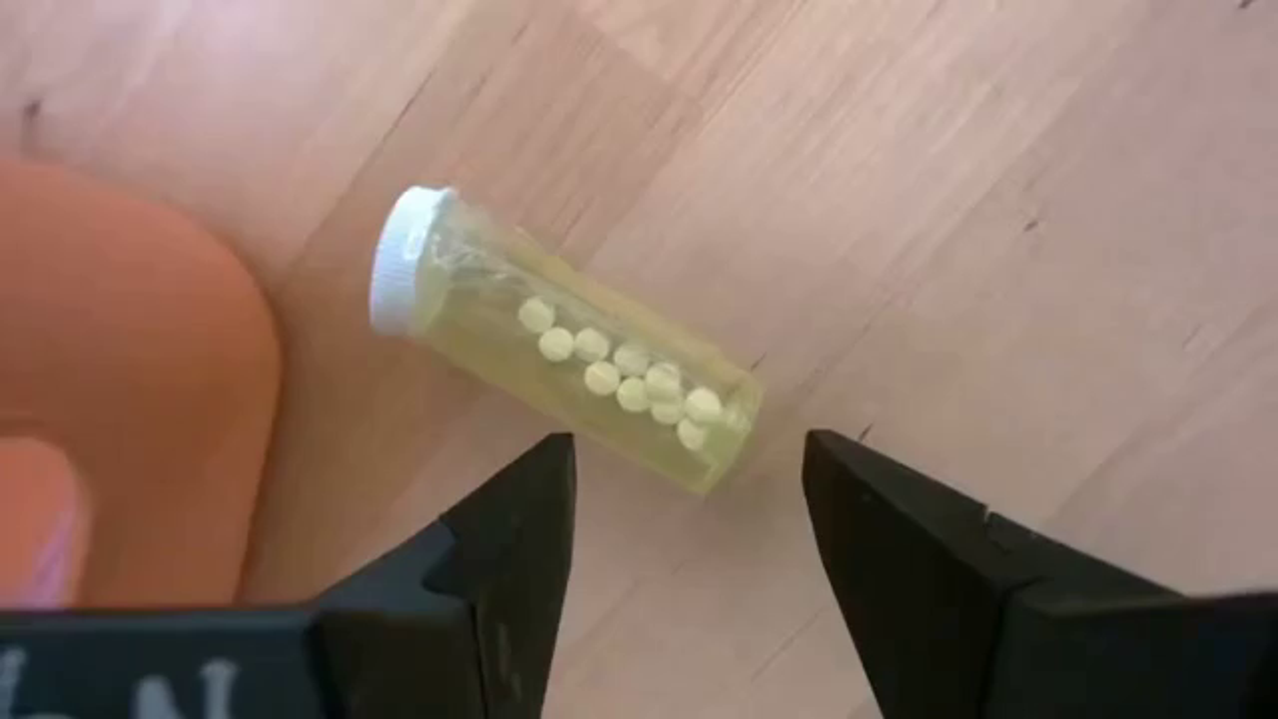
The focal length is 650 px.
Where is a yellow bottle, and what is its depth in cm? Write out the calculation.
Location: (570, 368)
Endpoints: (529, 403), (591, 281)
Size in pixels = sqrt((591 - 529)^2 + (403 - 281)^2) = 137 px
Physical size: about 2.4 cm
Distance = focal length * physical size / size in pixels = 650 * 2.4 / 137 = 11.4 cm
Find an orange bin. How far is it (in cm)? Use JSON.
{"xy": [120, 380], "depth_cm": 8.3}
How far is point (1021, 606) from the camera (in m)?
0.058
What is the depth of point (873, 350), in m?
0.114
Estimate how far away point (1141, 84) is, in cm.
10.5
